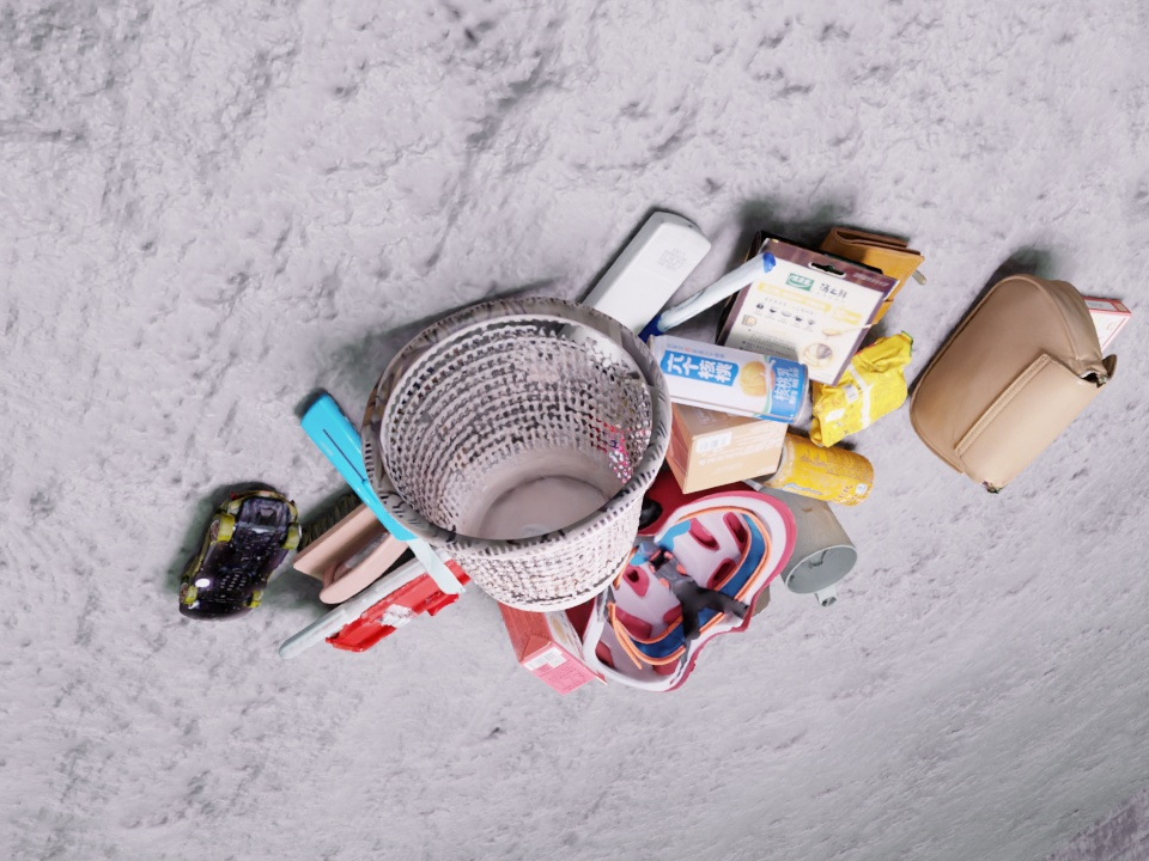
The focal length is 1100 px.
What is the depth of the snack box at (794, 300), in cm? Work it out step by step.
Edges: (731, 297), (860, 347)
Physical size ≈ 11.5 cm
Apparent size = √((860 − 731)² + (347 − 297)²) = 138 px
Distance from the camera = focal length × physical size ÷ apparent size = 1100 × 11.5 ÷ 138 = 91.7 cm
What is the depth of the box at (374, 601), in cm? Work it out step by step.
Edges: (282, 657), (448, 558)
Physical size ≈ 18.0 cm
Apparent size = √((448 − 282)² + (657 − 558)²) = 193 px
Distance from the camera = focal length × physical size ÷ apparent size = 1100 × 18.0 ÷ 193 = 102.6 cm
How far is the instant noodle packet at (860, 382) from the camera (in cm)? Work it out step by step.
Edges: (907, 334), (813, 441)
Physical size ≈ 13.7 cm
Apparent size = √((907 − 813)² + (441 − 334)²) = 142 px
Distance from the camera = focal length × physical size ÷ apparent size = 1100 × 13.7 ÷ 142 = 106.1 cm
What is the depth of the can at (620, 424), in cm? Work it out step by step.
Edges: (623, 377), (623, 485)
Physical size ≈ 9.7 cm
Apparent size = 485 − 377 = 108 px
Distance from the camera = focal length × physical size ÷ apparent size = 1100 × 9.7 ÷ 108 = 98.8 cm
